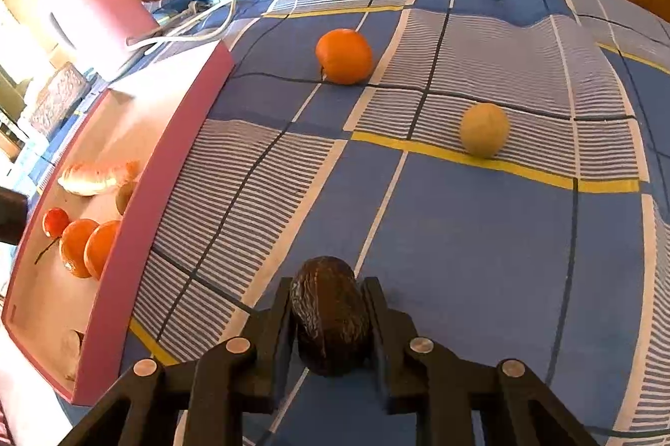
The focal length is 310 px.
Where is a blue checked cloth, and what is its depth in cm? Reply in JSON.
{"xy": [511, 246], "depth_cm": 11.6}
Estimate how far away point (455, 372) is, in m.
0.066
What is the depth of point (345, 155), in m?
0.169
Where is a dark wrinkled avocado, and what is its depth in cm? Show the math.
Location: (331, 313)
Endpoints: (295, 321), (368, 310)
Apparent size = sqrt((368 - 295)^2 + (321 - 310)^2) = 74 px
True size ≈ 2.4 cm
Distance from the camera = focal length * true size / apparent size = 310 * 2.4 / 74 = 10.1 cm
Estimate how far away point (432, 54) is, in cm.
19.4
